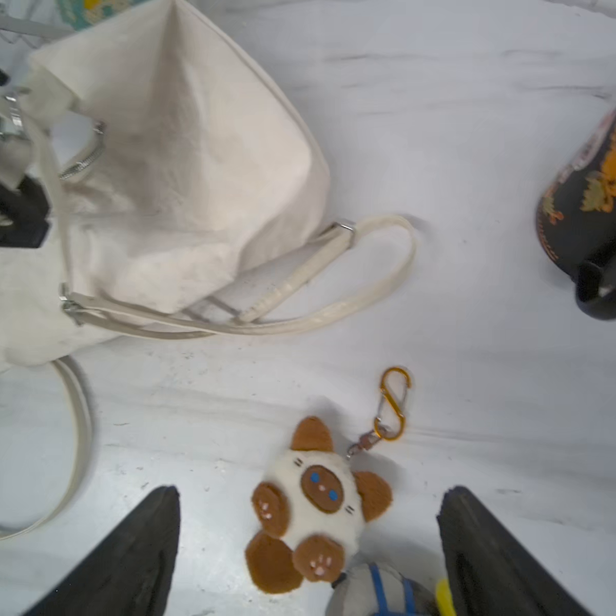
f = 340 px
<question>How far does the gold carabiner at pixel 381,430 sit to either side of the jaws?
(A) left 5.0 cm
(B) right 5.0 cm</question>
<answer>(B) right 5.0 cm</answer>
<question>For the fingers to point straight at the cream fabric bag at pixel 192,195, how much horizontal and vertical travel is needed?
(A) left 9.2 cm; down 4.2 cm
(B) left 9.2 cm; up 4.2 cm
(C) right 9.2 cm; down 4.2 cm
(D) right 9.2 cm; up 4.2 cm</question>
<answer>(B) left 9.2 cm; up 4.2 cm</answer>
<question>How far ahead of your fingertips is the gold carabiner at pixel 381,430, counting only the way the gripper faces?
(A) 2.3 cm
(B) 7.2 cm
(C) 12.8 cm
(D) 4.1 cm</question>
<answer>(C) 12.8 cm</answer>
